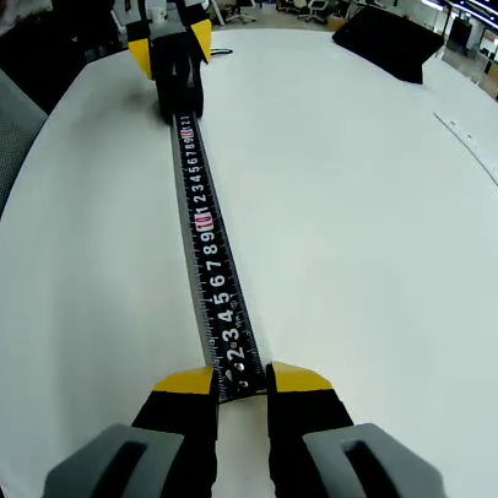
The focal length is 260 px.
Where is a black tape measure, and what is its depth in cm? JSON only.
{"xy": [227, 333], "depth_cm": 12.8}
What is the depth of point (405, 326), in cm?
13.2
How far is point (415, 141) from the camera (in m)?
0.228
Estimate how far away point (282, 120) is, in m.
0.237
